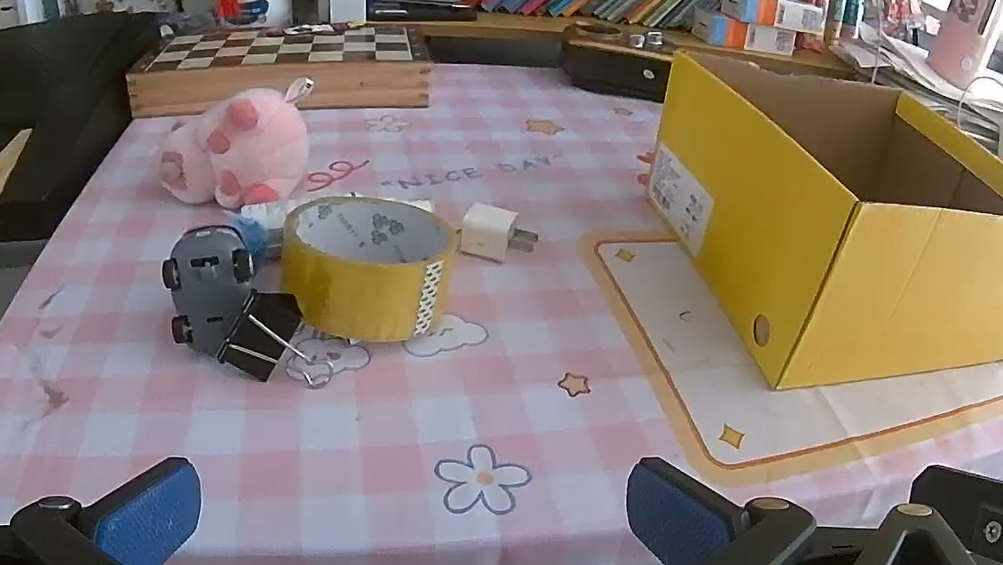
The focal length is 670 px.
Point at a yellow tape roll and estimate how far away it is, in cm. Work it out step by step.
Pixel: (365, 266)
Opposite edges: (282, 257), (449, 282)
Size in the image = √((449 − 282)² + (282 − 257)²) = 169 px
Physical size ≈ 8.4 cm
Distance from the camera = focal length × physical size ÷ size in the image = 670 × 8.4 ÷ 169 = 33.3 cm
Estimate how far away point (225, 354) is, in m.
0.310
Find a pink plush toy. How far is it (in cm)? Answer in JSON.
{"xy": [234, 148], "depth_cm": 41.3}
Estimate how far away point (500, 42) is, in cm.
73.9
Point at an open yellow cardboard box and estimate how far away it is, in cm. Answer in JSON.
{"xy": [871, 258], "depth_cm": 26.4}
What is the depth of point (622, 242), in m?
0.429
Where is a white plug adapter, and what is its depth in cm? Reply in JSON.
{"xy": [493, 231], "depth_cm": 39.3}
